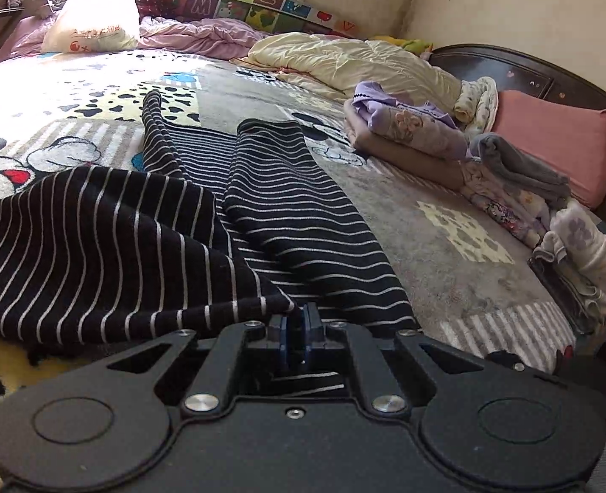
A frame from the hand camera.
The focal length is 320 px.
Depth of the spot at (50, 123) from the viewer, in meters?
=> About 0.279 m.
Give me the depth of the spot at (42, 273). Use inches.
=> About 5.0 in.
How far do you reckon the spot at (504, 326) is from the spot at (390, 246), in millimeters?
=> About 152 mm.
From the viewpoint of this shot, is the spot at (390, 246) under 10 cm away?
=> No.
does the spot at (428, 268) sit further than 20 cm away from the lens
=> Yes.
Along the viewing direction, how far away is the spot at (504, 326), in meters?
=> About 0.271 m.
